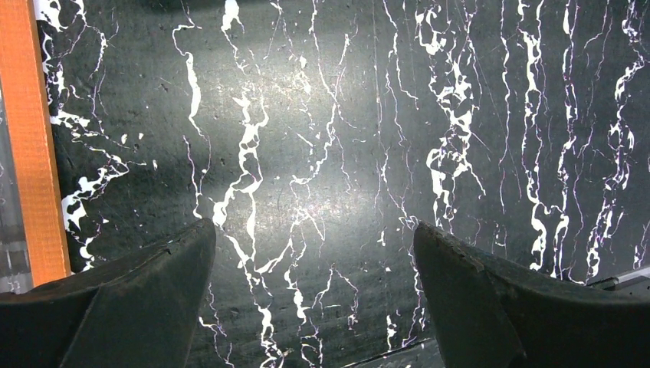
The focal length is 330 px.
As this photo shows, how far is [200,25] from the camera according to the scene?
253 millimetres

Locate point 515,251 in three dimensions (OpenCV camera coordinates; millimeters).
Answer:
(239, 78, 399)

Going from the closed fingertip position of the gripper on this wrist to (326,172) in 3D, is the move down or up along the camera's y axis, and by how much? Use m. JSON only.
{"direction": "up", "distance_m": 0.031}

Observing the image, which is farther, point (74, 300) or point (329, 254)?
point (329, 254)

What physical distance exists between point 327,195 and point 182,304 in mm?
206

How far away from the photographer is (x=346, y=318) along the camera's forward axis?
1.105ft

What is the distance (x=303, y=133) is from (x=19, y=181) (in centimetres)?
20.3

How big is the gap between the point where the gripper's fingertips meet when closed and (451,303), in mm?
65

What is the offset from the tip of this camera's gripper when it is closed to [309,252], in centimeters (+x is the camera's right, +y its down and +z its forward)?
(-0.7, 4.4, 16.2)

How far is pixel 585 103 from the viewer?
0.399 metres

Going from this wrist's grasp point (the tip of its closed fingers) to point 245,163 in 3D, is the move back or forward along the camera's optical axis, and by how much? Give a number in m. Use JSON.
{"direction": "forward", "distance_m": 0.131}

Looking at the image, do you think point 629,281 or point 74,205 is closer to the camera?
point 74,205

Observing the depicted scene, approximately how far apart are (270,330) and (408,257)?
0.157m

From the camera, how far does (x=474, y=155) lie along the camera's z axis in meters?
0.357

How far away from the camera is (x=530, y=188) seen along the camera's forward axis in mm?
391

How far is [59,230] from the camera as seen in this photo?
0.223 metres

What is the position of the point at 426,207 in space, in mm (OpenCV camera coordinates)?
(113, 21, 346)

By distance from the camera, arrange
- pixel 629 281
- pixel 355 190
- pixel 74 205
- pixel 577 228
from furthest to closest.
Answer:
1. pixel 629 281
2. pixel 577 228
3. pixel 355 190
4. pixel 74 205

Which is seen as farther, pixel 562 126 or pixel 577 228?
pixel 577 228

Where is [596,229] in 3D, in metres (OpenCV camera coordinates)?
(0.376, 0.057, 0.443)

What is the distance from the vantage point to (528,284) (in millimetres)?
76

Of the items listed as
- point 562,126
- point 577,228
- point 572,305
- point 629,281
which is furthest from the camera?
point 629,281

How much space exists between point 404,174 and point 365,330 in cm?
16.8

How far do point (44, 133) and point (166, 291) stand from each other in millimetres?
184

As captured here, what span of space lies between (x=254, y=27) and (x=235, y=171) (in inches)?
4.62

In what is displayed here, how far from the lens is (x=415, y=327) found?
36.8cm

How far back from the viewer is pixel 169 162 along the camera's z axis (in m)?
0.261
